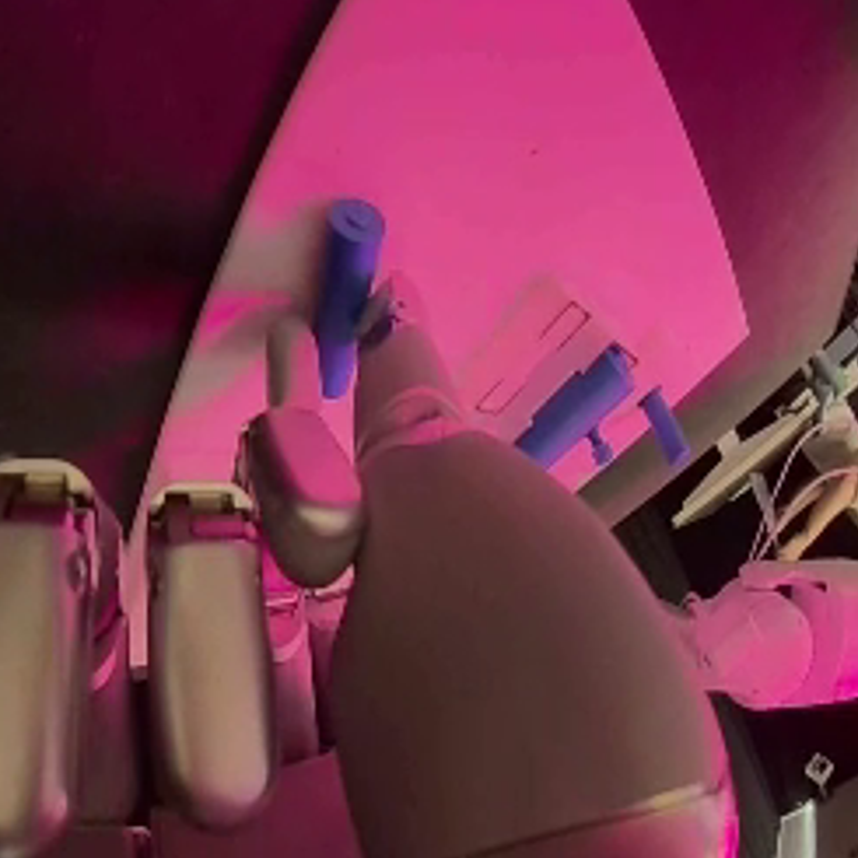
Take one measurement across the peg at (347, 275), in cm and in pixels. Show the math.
Real size ≈ 5.1 cm
Edge pixels: (331, 398), (358, 200)
Apparent size = sqrt((358 - 331)^2 + (398 - 200)^2) = 200 px
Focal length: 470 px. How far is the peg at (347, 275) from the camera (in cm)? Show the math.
Depth = focal length * real size / apparent size = 470 * 5.1 / 200 = 12.0 cm
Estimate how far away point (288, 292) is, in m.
0.122
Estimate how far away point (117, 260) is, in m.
0.096
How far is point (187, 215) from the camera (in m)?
0.096
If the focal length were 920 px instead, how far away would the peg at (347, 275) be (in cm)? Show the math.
Depth = focal length * real size / apparent size = 920 * 5.1 / 200 = 23.5 cm
